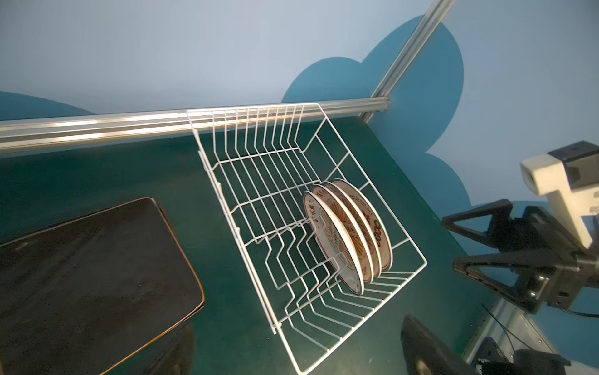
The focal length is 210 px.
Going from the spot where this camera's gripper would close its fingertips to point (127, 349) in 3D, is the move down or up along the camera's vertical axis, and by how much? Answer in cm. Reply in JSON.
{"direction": "down", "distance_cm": 11.5}

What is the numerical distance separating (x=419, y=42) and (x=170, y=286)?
874 mm

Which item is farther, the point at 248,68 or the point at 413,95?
the point at 413,95

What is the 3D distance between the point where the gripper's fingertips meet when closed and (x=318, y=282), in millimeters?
350

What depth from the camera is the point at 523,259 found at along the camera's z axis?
0.741 ft

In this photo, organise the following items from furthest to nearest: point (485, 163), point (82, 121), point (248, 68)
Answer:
point (485, 163), point (248, 68), point (82, 121)

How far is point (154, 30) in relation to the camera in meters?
0.321

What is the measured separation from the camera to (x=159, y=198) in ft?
1.303

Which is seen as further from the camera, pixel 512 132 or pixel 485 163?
pixel 485 163

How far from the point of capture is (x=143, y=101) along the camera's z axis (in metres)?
0.389

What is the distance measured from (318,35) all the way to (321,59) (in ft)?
0.193

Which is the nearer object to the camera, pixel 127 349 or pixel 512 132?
pixel 127 349

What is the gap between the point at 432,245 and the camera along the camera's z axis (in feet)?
2.090

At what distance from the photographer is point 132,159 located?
413 mm

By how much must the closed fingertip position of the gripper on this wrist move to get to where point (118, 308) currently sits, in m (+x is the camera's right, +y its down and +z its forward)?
(-0.234, 0.074, 0.184)

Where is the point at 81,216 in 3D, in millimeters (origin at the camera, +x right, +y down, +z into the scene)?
(-333, 13, 326)

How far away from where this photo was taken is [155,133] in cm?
39.1

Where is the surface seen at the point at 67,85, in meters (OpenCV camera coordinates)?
(-0.344, -0.173, 0.318)

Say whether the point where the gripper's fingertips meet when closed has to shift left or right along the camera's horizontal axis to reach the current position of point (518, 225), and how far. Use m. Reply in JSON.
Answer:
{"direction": "right", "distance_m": 0.287}

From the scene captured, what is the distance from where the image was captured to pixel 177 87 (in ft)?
1.316

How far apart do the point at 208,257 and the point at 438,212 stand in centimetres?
75.1

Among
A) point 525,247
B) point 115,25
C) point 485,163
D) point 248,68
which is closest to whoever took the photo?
point 525,247

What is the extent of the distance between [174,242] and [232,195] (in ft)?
0.483

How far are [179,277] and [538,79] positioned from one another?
2.851ft

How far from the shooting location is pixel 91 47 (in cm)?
30.0

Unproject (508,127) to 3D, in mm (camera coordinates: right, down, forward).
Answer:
(567, -198, 558)

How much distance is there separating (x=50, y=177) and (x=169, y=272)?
26.1cm
